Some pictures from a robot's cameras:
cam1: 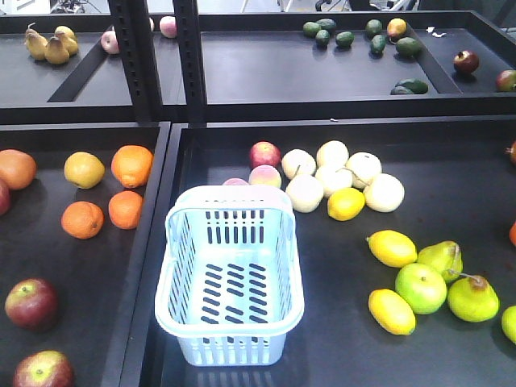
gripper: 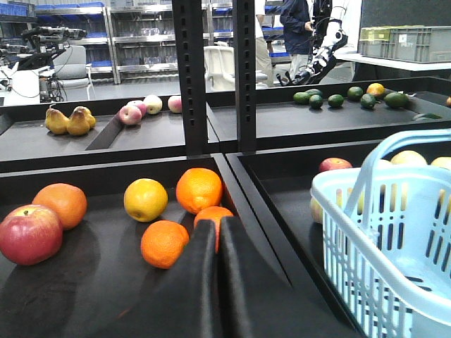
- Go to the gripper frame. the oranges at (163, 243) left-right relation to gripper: left
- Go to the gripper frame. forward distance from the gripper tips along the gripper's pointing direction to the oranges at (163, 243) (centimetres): 34
